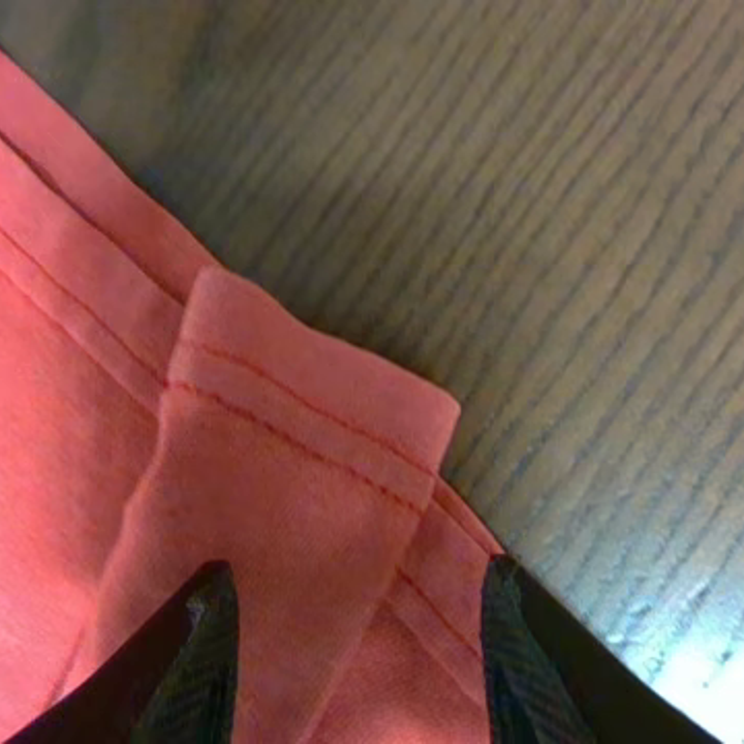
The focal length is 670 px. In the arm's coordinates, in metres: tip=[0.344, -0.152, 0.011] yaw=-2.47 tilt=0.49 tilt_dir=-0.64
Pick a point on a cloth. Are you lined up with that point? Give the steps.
Cloth: at (27, 420)
Where the gripper would land: (370, 580)
Offset right in the picture ≈ -0.066 m
Offset up in the picture ≈ 0.026 m
Picture right, in the arm's axes = (cos(yaw), sin(yaw)) = (cos(-2.47), sin(-2.47)) = (-0.783, -0.622)
Picture up, in the arm's axes = (-sin(yaw), cos(yaw)) = (0.622, -0.783)
Move = offset right × picture right + offset up × picture up = -0.066 × (-0.783, -0.622) + 0.026 × (0.622, -0.783) = (0.068, 0.021) m
Goal = tip + move = (0.344, -0.152) + (0.068, 0.021) = (0.412, -0.131) m
Distance to move = √(0.068² + 0.021²) = 0.071 m
Lined up (within 0.02 m)? 0.071 ≥ 0.02, so no
